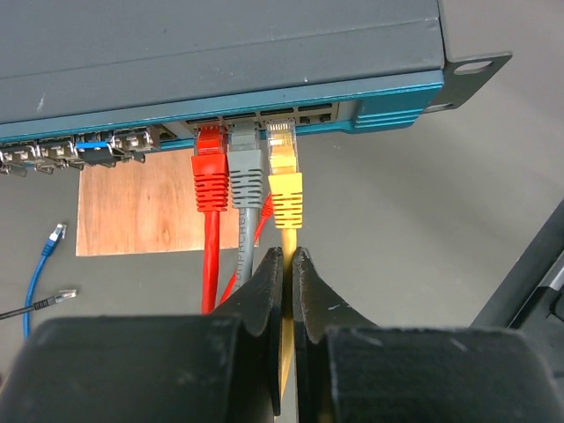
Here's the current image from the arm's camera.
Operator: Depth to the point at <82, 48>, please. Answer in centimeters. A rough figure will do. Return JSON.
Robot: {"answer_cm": 12}
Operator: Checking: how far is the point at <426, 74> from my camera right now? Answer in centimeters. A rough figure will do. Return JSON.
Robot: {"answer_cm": 11}
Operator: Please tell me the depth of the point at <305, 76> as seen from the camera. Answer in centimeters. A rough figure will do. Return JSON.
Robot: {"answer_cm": 11}
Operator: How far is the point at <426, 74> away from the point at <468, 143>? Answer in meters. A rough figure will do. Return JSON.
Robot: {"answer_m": 0.35}
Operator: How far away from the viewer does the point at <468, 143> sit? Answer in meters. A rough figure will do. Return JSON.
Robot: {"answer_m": 0.40}
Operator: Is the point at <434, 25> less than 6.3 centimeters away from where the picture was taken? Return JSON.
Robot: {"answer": false}
